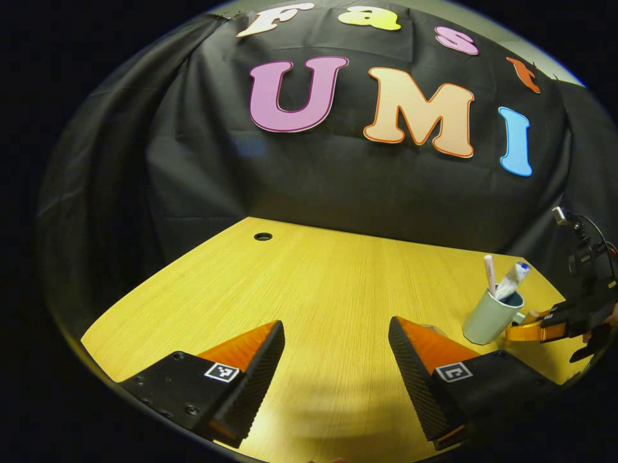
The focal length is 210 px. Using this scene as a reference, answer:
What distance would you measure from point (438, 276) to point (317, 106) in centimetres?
58.7

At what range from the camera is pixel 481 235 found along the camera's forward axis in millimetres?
493

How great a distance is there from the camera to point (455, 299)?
1.100 feet

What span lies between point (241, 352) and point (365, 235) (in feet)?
1.83

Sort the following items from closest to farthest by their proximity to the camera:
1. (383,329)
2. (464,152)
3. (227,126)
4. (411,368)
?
(411,368) < (383,329) < (464,152) < (227,126)

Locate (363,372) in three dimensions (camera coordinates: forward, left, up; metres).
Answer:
(0.208, -0.065, -0.215)

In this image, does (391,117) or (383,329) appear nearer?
(383,329)

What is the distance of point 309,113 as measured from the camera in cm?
46.9

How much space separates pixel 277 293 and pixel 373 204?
37.7 cm

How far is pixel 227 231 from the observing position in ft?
1.91

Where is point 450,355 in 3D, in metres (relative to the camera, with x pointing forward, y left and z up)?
(0.073, -0.075, -0.078)

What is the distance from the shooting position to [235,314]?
300mm

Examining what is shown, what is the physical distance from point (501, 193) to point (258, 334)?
0.72 m

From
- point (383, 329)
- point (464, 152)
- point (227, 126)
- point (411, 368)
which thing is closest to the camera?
point (411, 368)

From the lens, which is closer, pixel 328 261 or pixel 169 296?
pixel 169 296

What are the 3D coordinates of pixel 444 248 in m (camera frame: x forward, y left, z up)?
(0.548, -0.426, -0.060)

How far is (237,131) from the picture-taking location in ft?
1.75

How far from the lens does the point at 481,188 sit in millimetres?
437

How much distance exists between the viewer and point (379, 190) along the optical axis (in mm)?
532

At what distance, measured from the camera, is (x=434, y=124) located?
0.40 m

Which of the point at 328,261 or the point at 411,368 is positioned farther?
the point at 328,261

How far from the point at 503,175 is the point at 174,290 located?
91.4 centimetres

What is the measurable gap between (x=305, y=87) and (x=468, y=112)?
46.0cm
